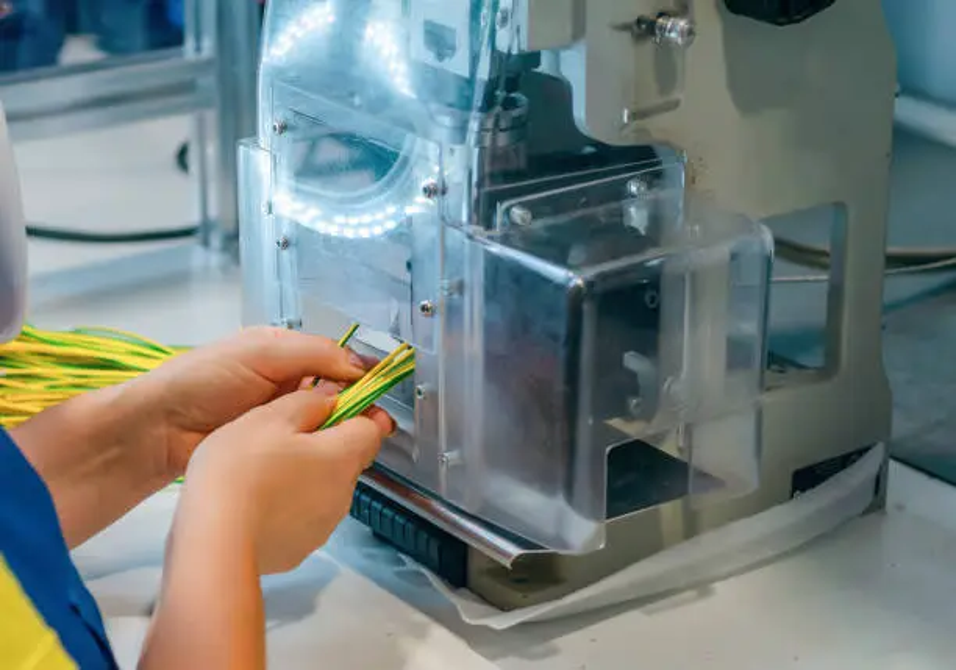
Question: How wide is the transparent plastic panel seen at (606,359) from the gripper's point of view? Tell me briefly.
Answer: It measures about 0.21m.

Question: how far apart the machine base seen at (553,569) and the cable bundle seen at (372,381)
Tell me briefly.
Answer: It comes to 0.19m.

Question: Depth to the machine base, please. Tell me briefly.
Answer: I'd say 1.75m.

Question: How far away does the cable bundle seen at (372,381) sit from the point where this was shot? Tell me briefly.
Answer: That's 1.71m.

